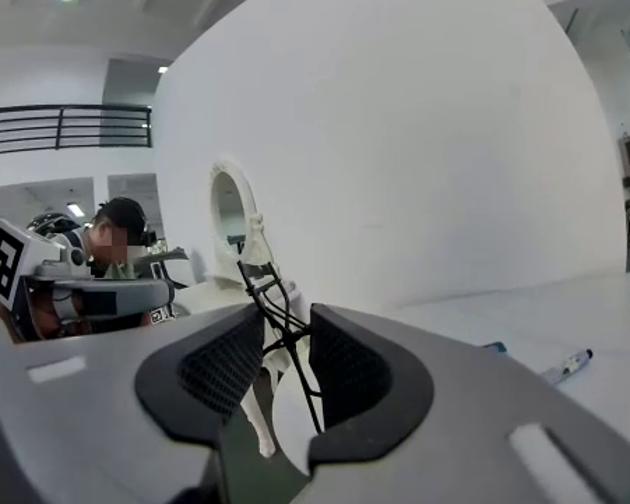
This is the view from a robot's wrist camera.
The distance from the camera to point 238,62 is 91 centimeters.
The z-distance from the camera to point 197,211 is 165 centimeters.
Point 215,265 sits 154 centimeters from the camera.
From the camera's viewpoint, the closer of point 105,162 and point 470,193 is point 470,193.
